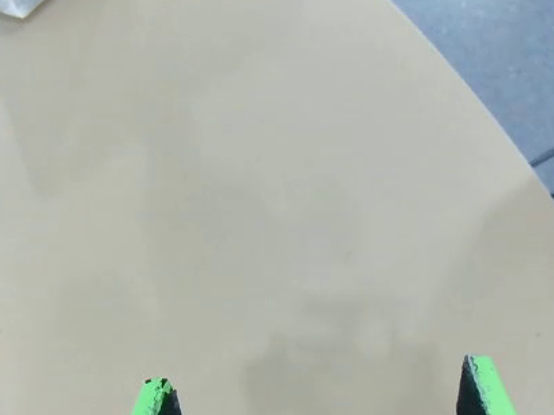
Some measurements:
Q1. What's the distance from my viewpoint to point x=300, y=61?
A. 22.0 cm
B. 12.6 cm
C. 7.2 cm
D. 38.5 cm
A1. D

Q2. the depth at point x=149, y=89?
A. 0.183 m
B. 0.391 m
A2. B

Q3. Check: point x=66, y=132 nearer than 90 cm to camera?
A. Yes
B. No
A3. A

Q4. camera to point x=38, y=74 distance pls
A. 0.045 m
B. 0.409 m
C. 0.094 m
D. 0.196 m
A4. B

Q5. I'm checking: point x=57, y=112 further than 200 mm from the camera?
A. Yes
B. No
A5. A

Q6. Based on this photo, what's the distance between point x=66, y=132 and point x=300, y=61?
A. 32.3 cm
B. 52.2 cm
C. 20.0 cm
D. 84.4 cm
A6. C

